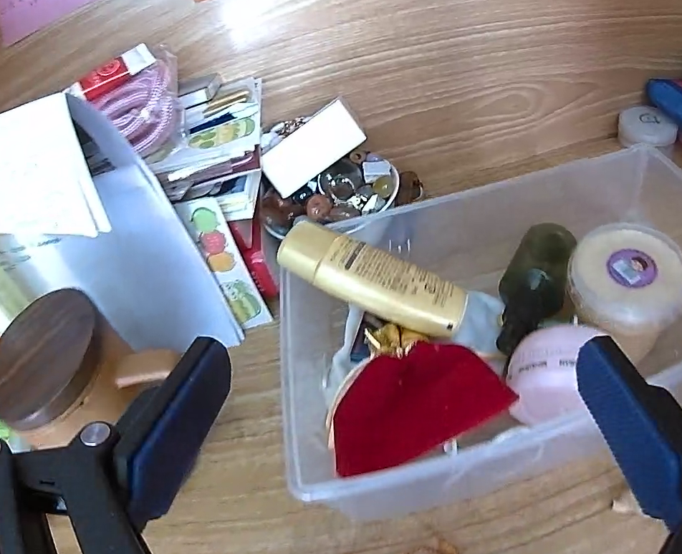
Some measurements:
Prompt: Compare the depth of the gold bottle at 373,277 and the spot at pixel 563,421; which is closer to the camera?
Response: spot at pixel 563,421

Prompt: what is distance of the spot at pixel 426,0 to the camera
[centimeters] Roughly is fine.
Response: 29

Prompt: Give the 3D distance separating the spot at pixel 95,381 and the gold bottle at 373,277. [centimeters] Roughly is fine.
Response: 15

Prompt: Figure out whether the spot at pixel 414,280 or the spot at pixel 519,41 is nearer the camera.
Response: spot at pixel 414,280

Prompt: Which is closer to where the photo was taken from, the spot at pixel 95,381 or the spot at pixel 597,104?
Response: spot at pixel 95,381

